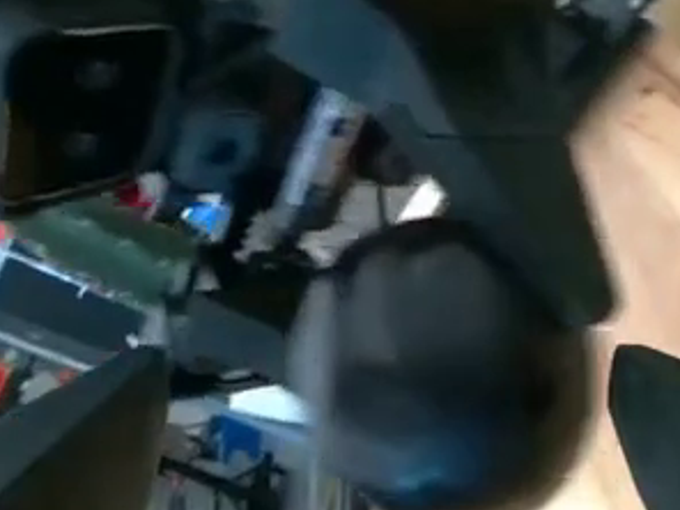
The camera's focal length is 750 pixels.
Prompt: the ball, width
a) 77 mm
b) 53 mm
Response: b

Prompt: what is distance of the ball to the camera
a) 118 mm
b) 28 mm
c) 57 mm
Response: a

